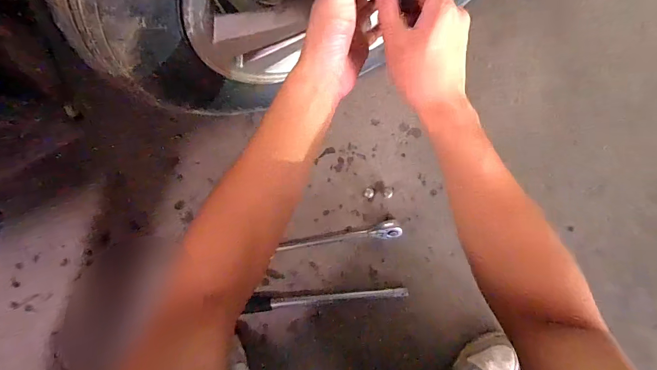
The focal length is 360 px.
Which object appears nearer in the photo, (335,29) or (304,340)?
(335,29)

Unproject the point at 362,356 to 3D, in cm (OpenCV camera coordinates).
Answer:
(7.0, 34.9, 73.2)

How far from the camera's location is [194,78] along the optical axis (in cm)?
44.0

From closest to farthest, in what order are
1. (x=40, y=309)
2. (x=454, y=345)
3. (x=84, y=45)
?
(x=84, y=45), (x=454, y=345), (x=40, y=309)

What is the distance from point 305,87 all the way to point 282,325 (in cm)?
55.4

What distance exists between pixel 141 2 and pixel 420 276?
2.158 ft

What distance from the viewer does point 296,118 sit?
1.176ft

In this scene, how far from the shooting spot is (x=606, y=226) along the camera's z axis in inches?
29.58

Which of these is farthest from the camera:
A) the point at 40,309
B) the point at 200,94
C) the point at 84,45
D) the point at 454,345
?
the point at 40,309

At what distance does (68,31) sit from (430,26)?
0.313 metres

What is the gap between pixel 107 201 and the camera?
0.730m

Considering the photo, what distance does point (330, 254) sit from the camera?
2.461 ft

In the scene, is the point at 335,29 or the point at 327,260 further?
the point at 327,260

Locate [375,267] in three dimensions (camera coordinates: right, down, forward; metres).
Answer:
(0.098, 0.171, 0.744)

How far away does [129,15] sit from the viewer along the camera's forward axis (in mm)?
286

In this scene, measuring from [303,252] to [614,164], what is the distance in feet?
2.170

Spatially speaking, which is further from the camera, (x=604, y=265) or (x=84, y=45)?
(x=604, y=265)

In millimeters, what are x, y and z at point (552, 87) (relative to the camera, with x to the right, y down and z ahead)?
(483, -209, 772)

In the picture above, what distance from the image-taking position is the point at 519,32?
0.792 m

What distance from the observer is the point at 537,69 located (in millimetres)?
780

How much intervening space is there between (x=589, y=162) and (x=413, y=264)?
423 millimetres

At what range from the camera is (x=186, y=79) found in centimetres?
42.8

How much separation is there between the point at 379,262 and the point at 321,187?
0.197 meters
